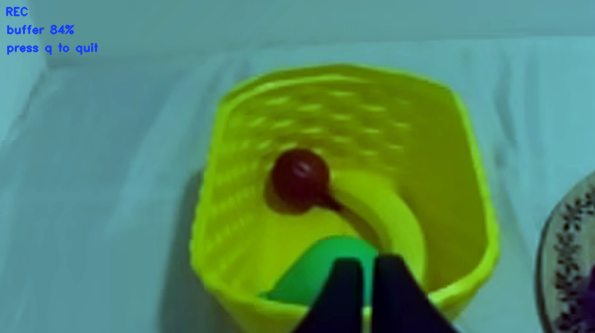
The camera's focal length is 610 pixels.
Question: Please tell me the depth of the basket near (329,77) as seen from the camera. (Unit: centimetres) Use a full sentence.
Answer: From the lens, the basket near (329,77) is about 48.9 cm away.

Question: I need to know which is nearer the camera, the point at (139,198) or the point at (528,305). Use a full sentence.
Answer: Measured from the camera, the closer of the point at (139,198) and the point at (528,305) is the point at (528,305).

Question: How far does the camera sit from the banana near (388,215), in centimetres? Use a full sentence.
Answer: The depth at the banana near (388,215) is 46.3 cm.

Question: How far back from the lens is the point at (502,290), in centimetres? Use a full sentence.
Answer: The distance between the camera and the point at (502,290) comes out to 42.7 cm.

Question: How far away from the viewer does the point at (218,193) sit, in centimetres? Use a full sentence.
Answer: The point at (218,193) has a depth from the camera of 41.4 cm.

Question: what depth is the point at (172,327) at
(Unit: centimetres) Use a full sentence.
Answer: From where the picture was taken, the point at (172,327) is about 43.6 cm away.

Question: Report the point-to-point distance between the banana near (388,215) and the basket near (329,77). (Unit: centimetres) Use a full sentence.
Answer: The 3D distance between the banana near (388,215) and the basket near (329,77) comes to 12.3 cm.

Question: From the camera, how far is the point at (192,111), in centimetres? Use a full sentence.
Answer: The point at (192,111) has a depth from the camera of 62.9 cm.

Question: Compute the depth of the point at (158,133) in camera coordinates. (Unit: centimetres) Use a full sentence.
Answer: The point at (158,133) appears at a camera distance of 60.7 cm.

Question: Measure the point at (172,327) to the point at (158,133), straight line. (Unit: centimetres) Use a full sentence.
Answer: Between the point at (172,327) and the point at (158,133), the distance is 23.6 cm.

